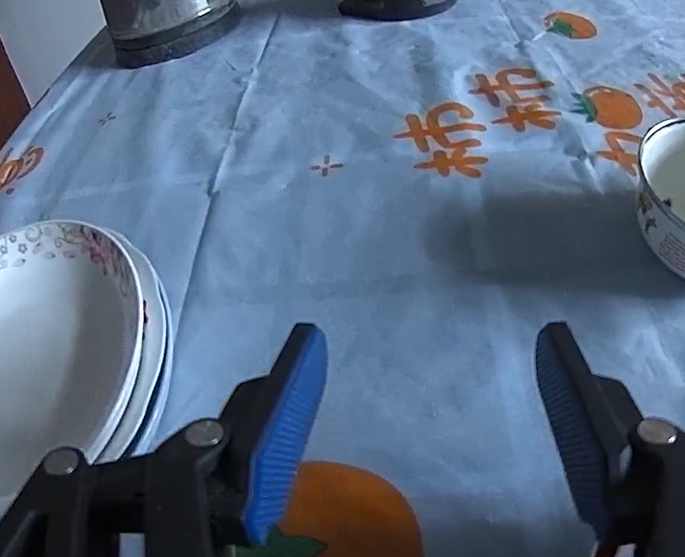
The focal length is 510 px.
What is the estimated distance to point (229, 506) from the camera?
73 millimetres

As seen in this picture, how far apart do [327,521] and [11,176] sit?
0.410m

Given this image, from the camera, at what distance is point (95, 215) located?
33.7 cm

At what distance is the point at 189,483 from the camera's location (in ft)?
0.242

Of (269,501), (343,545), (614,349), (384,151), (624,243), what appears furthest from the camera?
(384,151)

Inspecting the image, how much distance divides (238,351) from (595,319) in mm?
176

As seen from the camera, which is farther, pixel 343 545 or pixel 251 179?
pixel 251 179

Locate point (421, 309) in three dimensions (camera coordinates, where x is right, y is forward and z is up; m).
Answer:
(0.038, 0.246, -0.016)

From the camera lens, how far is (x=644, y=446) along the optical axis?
70 millimetres

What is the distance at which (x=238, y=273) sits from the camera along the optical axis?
28.1 centimetres

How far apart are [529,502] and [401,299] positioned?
0.117 metres

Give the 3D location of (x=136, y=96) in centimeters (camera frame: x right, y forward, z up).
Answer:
(-20.7, 44.3, 16.7)

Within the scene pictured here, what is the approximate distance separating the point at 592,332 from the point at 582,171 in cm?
11.8

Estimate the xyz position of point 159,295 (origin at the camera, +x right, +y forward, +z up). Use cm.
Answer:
(-8.8, 23.1, -1.0)

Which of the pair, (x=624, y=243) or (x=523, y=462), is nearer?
(x=523, y=462)

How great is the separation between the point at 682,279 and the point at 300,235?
0.704 feet

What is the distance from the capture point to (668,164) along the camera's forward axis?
243 millimetres

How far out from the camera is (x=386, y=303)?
25.2 cm

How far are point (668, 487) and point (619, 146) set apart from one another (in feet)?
0.967

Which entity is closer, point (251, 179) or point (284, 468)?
point (284, 468)

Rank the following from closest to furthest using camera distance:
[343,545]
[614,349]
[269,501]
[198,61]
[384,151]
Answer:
1. [269,501]
2. [343,545]
3. [614,349]
4. [384,151]
5. [198,61]

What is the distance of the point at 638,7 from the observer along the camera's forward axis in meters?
0.424

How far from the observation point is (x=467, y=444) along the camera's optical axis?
20.0 centimetres
